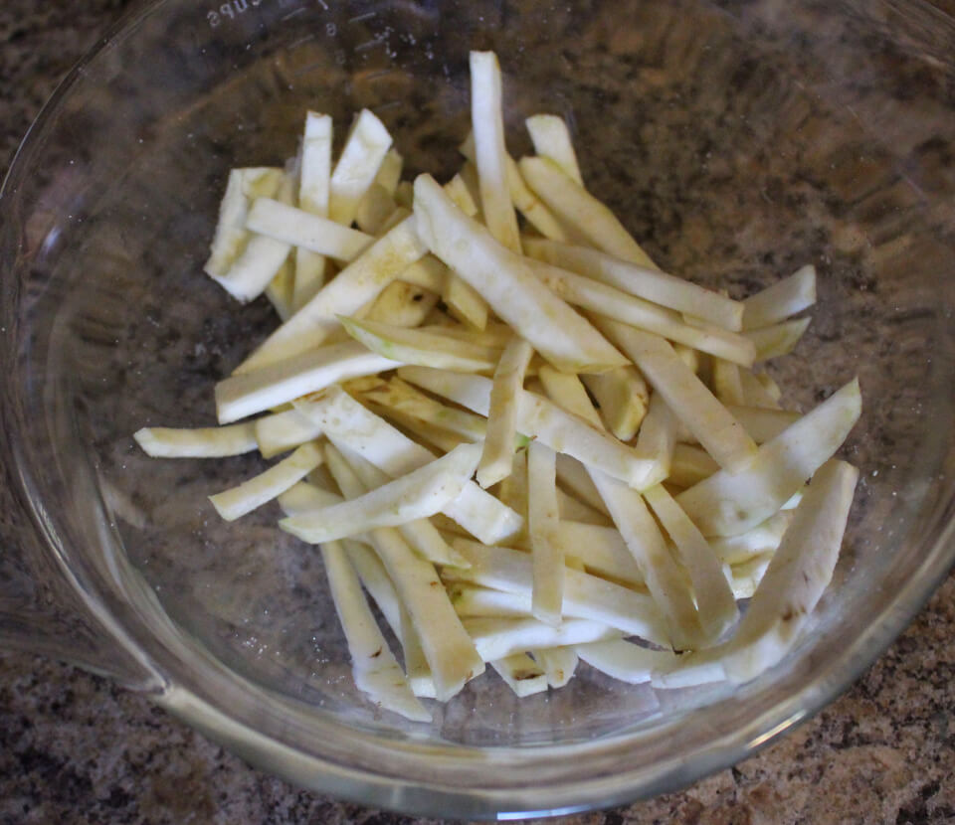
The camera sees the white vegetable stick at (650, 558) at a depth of 30 cm.
